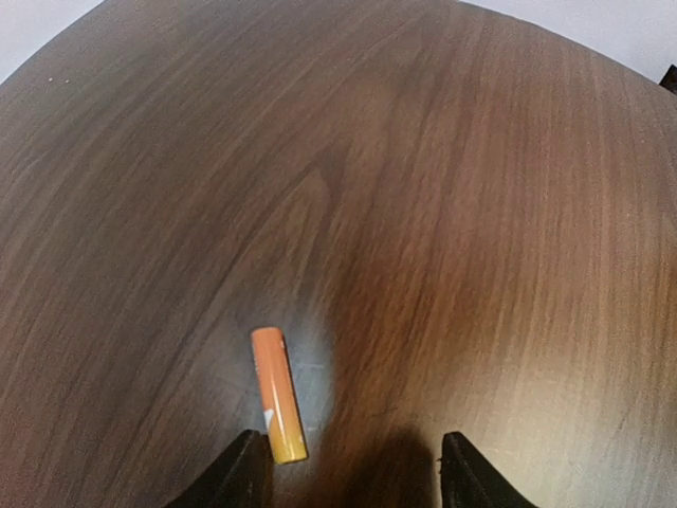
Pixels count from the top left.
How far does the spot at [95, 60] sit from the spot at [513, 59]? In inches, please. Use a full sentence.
The vector from the spot at [513, 59] to the spot at [95, 60] has a length of 13.3 in.
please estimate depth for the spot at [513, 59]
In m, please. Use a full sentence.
From the viewpoint of this photo, the spot at [513, 59] is 0.205 m away.
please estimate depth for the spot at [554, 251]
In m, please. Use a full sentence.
The spot at [554, 251] is at a depth of 0.134 m.
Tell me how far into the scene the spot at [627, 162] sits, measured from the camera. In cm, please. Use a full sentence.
Along the camera's viewing axis, the spot at [627, 162] is 16.3 cm out.
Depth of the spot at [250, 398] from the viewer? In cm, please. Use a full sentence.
From the viewpoint of this photo, the spot at [250, 398] is 10.9 cm away.
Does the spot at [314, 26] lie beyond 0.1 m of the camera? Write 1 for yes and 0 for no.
1
